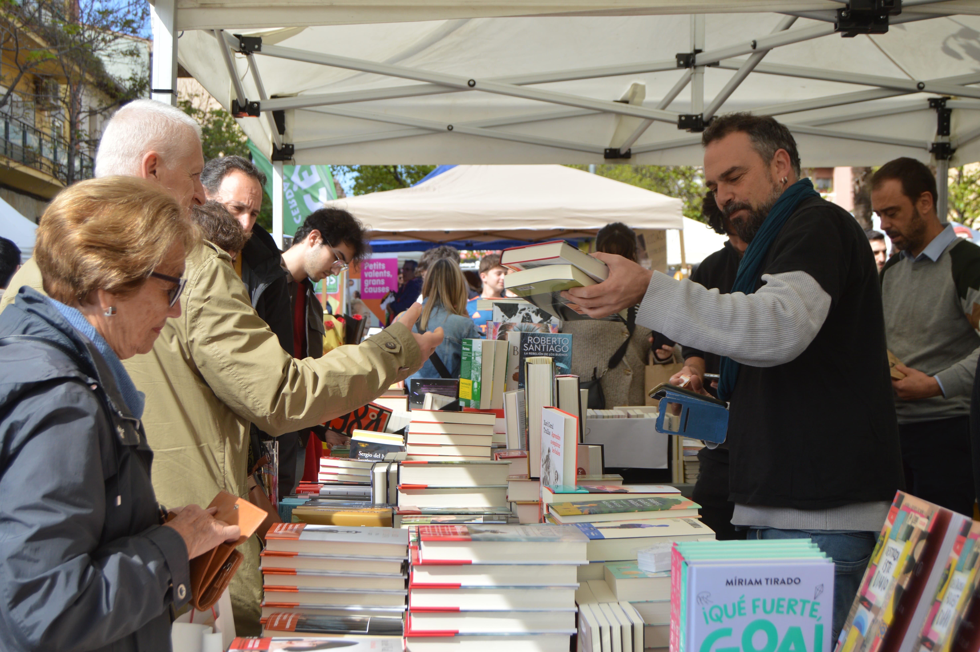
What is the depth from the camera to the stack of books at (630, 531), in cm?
157.9
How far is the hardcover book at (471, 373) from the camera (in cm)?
266.0
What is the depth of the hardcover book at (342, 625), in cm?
140.3
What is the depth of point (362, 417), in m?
2.902
